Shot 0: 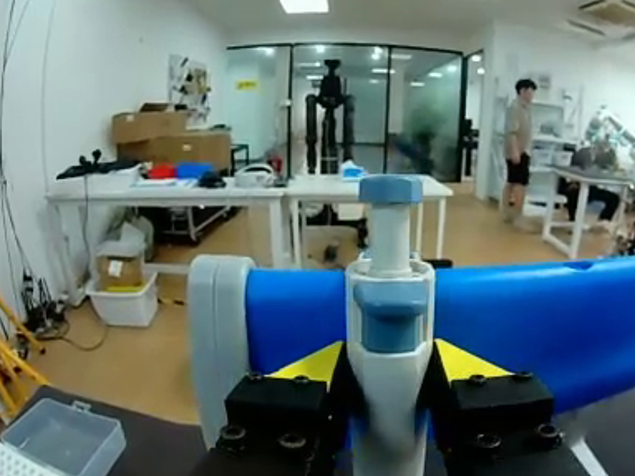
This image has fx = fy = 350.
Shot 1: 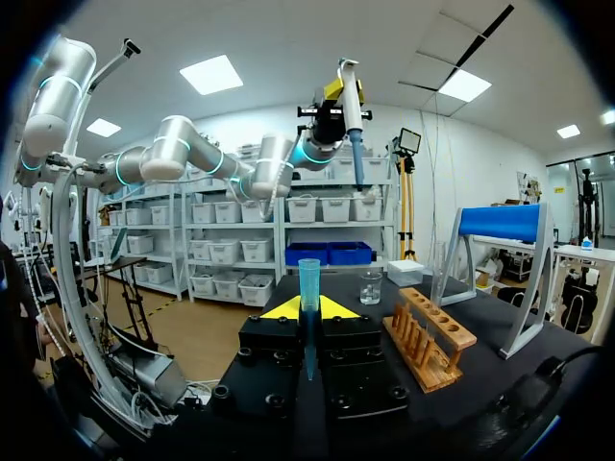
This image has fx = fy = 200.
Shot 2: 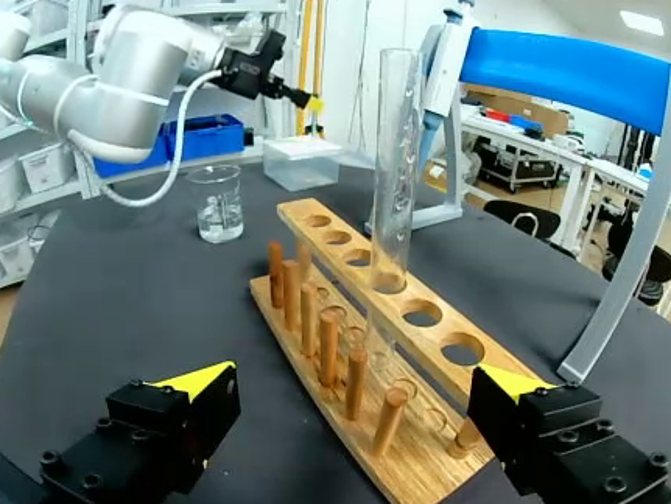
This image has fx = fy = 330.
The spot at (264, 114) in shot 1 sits 2.54 metres from the camera.
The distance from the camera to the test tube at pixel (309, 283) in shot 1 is 0.13 metres.
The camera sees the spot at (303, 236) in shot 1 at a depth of 2.53 metres.
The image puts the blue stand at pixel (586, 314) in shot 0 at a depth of 0.11 metres.
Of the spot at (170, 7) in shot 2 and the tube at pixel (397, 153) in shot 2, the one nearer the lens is the tube at pixel (397, 153) in shot 2.
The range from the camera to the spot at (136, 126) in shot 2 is 0.29 metres.
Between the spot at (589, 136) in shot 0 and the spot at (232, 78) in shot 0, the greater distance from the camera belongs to the spot at (232, 78) in shot 0.
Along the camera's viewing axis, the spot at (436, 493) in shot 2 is 0.14 metres out.
